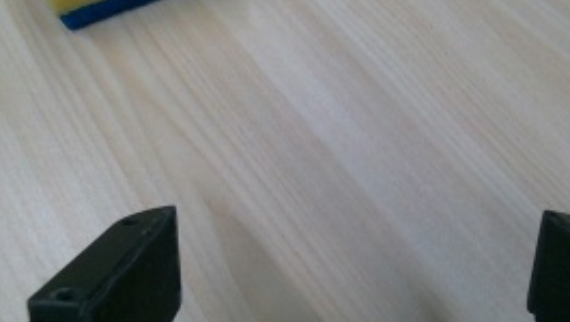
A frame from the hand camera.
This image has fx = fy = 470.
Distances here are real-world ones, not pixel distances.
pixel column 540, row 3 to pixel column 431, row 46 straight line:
4.5 centimetres
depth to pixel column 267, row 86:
15.7 centimetres
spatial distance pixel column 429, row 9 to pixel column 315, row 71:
4.8 centimetres
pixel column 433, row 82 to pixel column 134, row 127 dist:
9.8 centimetres
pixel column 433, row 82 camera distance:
15.5 centimetres
